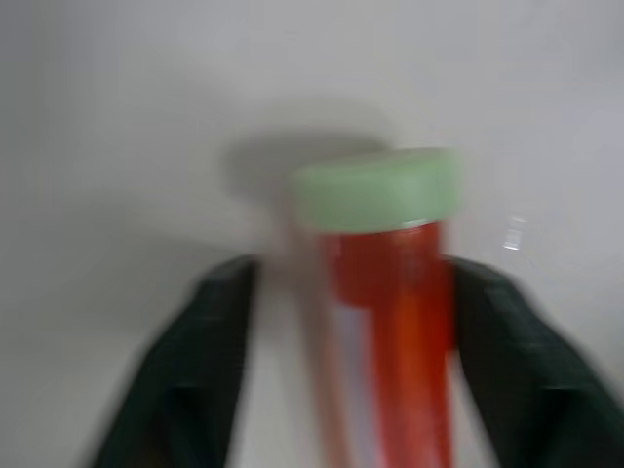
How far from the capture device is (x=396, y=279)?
0.266 feet

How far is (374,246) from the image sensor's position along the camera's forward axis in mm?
80

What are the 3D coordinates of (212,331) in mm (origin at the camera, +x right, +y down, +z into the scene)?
(-18, 18, 70)

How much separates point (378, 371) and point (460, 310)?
23 mm

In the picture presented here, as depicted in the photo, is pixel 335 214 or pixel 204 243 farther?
pixel 204 243

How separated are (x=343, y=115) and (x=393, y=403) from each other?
71 mm

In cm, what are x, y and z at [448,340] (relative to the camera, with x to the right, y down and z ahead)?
(3.2, 2.5, 9.1)

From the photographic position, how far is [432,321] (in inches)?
3.35

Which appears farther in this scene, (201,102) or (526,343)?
(201,102)

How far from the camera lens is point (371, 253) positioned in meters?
0.080

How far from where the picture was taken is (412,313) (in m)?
0.083

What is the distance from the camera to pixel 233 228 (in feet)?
0.327

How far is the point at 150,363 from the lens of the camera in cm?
6.5

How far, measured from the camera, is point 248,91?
0.094m

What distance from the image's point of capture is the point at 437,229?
0.277ft

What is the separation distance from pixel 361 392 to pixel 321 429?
2.7cm

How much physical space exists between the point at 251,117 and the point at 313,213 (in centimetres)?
3.1

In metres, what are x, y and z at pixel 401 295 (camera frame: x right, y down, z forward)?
(0.019, 0.013, 0.082)

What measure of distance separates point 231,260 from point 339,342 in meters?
0.035
